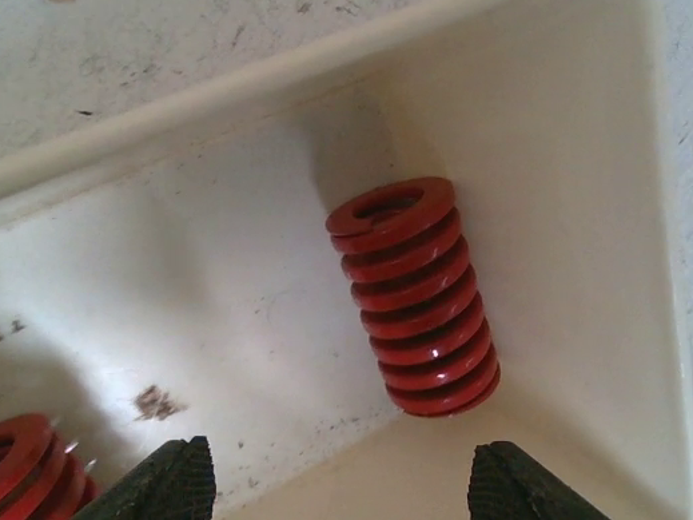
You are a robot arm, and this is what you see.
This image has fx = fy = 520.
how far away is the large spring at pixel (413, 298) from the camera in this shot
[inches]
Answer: 4.4
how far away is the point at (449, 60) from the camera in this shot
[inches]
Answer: 4.1
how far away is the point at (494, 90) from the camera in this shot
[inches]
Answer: 3.8
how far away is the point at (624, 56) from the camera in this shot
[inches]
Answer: 2.9
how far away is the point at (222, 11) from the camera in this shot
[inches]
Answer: 4.5
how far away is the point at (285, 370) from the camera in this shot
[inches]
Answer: 5.3
